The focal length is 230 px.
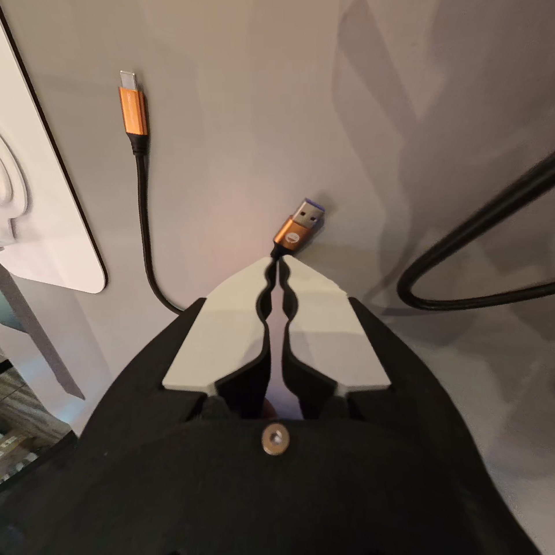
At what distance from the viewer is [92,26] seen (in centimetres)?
12.2

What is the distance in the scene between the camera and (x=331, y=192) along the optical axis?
120 mm

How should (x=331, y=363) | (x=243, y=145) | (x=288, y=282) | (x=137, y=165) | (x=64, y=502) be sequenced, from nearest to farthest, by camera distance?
(x=64, y=502), (x=331, y=363), (x=288, y=282), (x=243, y=145), (x=137, y=165)

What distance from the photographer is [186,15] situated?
106 mm

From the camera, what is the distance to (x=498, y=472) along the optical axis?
0.166 meters

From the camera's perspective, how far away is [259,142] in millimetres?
120

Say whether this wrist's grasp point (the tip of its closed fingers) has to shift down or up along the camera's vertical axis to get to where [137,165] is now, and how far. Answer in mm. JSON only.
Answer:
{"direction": "up", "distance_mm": 59}

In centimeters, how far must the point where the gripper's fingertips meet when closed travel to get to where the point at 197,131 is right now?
8.4

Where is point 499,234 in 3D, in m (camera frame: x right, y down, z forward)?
(0.099, -0.019, 0.104)

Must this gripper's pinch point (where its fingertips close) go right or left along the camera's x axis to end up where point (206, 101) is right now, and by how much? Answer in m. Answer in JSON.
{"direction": "left", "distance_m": 0.037}

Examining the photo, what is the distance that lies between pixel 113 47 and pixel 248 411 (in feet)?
0.871

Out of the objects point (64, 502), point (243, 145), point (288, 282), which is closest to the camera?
point (64, 502)

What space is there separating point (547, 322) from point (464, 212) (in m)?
0.070

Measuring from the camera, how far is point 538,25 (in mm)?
76

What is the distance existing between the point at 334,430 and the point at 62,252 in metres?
0.272

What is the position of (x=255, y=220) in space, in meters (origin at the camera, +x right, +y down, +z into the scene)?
(-0.013, -0.034, 0.141)

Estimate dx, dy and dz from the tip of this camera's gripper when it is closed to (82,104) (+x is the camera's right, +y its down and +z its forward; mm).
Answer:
(-121, -97, 1)

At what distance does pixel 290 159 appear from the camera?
0.392ft

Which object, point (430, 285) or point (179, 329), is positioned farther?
point (430, 285)

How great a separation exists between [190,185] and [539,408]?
24.4cm

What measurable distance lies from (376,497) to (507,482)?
0.221 meters

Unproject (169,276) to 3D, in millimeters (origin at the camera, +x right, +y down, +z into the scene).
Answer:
(-87, -1, 187)

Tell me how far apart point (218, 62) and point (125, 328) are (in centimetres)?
24.3

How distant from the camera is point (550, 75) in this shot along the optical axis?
0.080m

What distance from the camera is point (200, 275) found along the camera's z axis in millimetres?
177

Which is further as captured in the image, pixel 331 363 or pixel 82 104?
pixel 82 104

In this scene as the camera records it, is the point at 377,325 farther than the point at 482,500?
Yes
